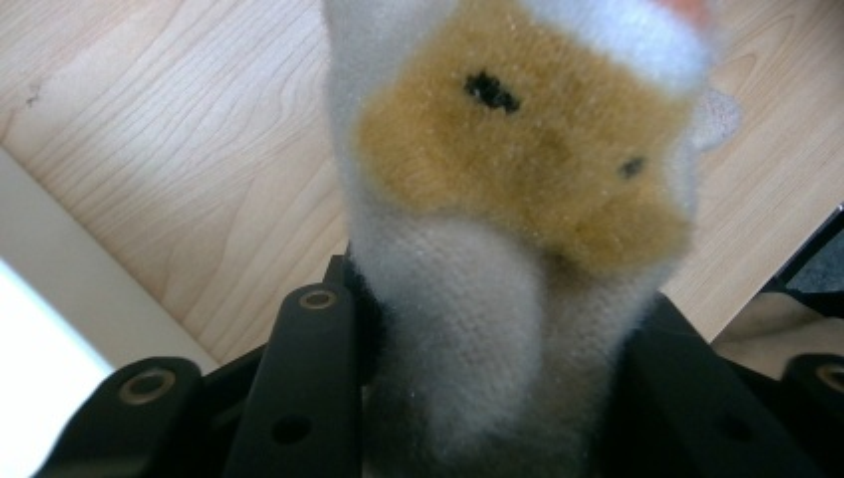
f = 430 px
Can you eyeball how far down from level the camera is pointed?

79 deg

